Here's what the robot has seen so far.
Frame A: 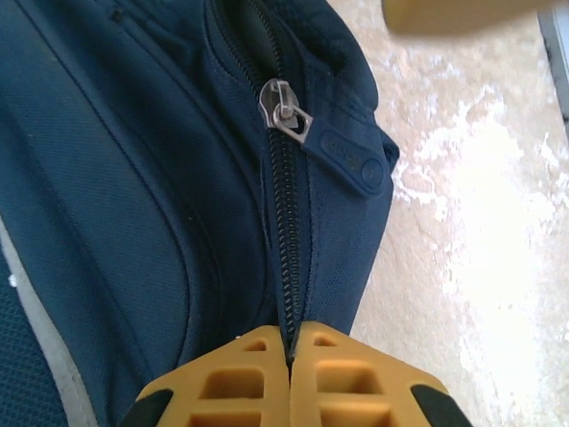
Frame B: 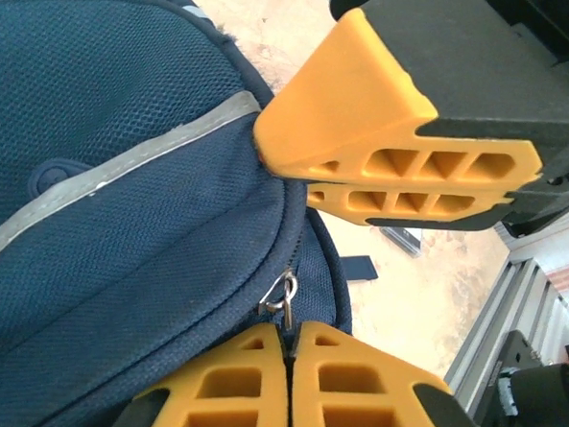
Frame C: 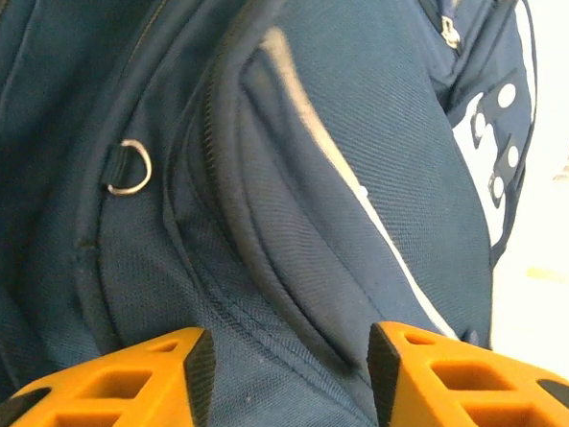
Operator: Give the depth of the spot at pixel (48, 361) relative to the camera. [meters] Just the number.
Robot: 0.092
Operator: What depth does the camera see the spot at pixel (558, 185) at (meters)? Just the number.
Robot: 0.781
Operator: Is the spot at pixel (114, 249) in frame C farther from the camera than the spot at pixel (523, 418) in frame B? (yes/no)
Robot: No.
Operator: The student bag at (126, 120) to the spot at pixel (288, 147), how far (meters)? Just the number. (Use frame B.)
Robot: 0.048
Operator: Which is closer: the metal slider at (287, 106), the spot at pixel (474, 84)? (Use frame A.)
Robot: metal slider at (287, 106)
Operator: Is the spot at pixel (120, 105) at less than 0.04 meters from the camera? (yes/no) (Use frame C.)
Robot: No.
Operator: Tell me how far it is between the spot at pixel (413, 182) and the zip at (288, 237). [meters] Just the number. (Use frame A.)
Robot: 0.113
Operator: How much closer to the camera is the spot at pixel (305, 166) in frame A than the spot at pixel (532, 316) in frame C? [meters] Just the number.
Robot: 0.618
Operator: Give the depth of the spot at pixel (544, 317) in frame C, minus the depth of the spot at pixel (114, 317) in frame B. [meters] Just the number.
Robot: 0.617
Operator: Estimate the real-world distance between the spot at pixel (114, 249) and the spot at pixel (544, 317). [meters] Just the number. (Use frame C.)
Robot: 0.824
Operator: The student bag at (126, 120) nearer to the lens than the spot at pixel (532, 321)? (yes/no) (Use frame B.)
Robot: Yes.
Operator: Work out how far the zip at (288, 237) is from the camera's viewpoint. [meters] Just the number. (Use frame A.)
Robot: 0.085
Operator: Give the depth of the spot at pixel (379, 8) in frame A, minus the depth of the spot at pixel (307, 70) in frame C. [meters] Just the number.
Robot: 0.100
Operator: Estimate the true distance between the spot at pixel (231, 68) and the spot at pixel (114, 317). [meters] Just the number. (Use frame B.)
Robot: 0.077
